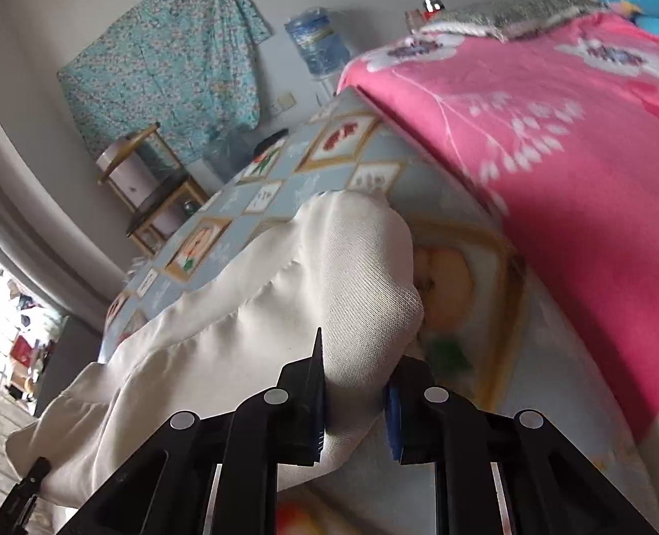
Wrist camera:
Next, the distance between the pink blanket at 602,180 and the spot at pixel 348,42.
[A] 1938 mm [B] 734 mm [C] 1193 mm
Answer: A
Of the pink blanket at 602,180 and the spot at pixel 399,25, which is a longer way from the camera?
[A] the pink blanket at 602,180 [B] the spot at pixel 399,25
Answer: B
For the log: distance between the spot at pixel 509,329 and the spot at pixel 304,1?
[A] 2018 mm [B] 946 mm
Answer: A
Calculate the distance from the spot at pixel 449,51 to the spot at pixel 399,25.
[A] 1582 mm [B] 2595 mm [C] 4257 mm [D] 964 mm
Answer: A
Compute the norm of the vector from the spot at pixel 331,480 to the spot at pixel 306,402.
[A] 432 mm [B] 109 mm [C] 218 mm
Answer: B
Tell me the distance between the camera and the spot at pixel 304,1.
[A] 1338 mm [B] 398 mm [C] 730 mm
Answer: A
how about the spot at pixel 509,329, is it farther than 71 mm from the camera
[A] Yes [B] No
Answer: A
